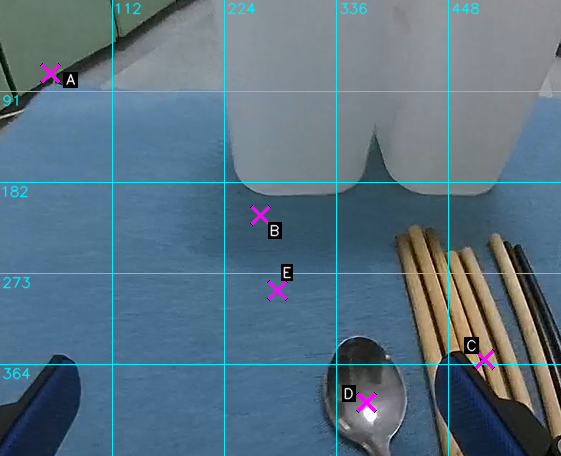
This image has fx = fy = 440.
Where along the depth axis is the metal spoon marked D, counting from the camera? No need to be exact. 133 mm
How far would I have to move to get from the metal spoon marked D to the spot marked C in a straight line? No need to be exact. 52 mm
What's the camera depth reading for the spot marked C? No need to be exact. 148 mm
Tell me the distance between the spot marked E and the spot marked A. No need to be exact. 1463 mm
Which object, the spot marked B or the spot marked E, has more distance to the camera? the spot marked B
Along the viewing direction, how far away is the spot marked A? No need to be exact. 1282 mm
